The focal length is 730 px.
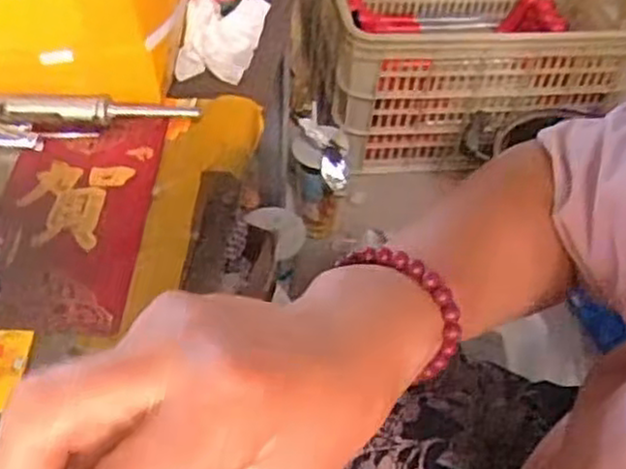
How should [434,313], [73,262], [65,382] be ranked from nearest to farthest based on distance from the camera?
[65,382] < [434,313] < [73,262]

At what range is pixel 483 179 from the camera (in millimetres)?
402

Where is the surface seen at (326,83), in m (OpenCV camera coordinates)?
(0.024, -0.260, 1.258)

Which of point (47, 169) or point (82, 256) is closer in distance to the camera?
point (82, 256)

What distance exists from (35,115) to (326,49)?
899 millimetres

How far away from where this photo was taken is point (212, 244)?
0.411 meters

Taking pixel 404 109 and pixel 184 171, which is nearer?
pixel 184 171

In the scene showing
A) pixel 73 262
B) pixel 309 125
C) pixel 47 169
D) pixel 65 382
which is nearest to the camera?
pixel 65 382

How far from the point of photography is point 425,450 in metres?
0.474

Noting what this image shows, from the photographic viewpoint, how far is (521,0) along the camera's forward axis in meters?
1.438

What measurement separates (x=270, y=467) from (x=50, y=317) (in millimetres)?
190

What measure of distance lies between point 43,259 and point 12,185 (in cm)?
6.7

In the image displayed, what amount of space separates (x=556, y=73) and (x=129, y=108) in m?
0.917

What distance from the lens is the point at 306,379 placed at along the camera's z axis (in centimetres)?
23.3

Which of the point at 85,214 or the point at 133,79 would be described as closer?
the point at 85,214

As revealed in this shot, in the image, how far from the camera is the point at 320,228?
45.90 inches

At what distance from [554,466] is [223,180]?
24.5cm

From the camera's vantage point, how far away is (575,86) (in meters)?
1.235

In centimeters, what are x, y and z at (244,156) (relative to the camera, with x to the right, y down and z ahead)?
(-4.4, -5.0, 46.7)

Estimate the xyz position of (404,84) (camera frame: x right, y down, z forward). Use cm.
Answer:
(14.6, -23.7, 115.3)

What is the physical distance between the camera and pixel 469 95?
1191 millimetres

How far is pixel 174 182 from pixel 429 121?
0.841 meters

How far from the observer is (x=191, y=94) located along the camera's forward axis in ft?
1.614
